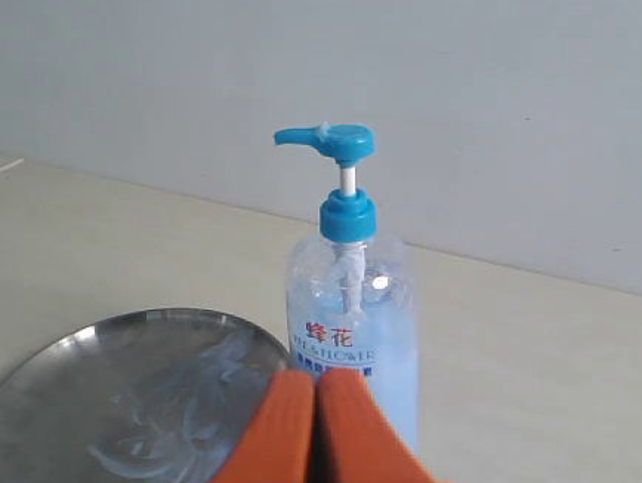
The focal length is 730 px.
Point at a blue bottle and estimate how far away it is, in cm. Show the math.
Pixel: (352, 289)
Edge pixels: (287, 292), (412, 284)
Size in pixels = sqrt((412 - 287)^2 + (292 - 284)^2) = 125 px
Actual size: about 8.0 cm
Distance = focal length * actual size / size in pixels = 730 * 8.0 / 125 = 46.7 cm
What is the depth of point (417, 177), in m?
0.777
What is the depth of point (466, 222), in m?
0.771
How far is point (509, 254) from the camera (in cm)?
76.1
